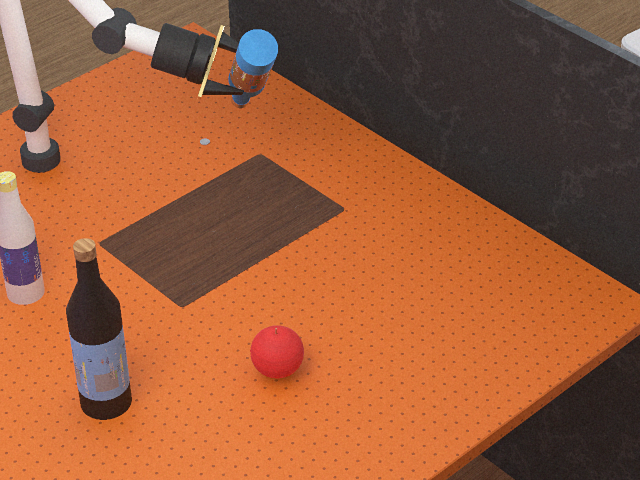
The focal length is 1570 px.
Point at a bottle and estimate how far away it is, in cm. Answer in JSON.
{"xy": [252, 65], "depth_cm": 237.1}
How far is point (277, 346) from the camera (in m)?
2.302
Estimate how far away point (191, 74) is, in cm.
245.5
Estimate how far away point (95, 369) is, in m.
2.221
